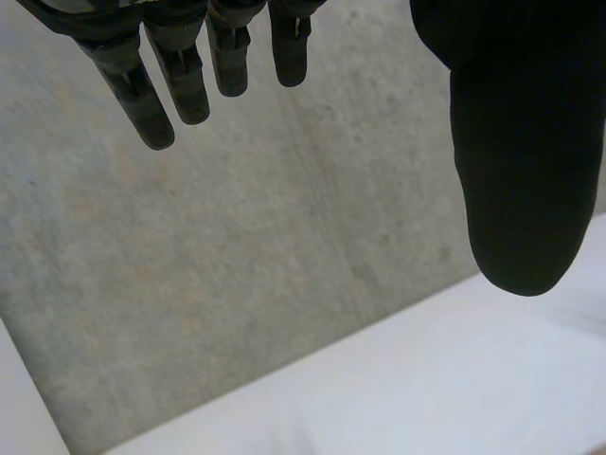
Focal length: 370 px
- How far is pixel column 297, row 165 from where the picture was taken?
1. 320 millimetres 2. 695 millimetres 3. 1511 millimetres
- 2
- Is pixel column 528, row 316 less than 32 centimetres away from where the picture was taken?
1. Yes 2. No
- 2
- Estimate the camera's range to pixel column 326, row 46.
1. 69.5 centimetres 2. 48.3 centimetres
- 1
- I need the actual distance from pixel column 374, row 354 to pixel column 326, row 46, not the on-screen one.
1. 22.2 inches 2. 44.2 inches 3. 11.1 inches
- 1
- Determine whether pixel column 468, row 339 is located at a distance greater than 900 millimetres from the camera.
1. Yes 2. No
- 2
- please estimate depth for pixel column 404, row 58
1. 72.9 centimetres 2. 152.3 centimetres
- 1
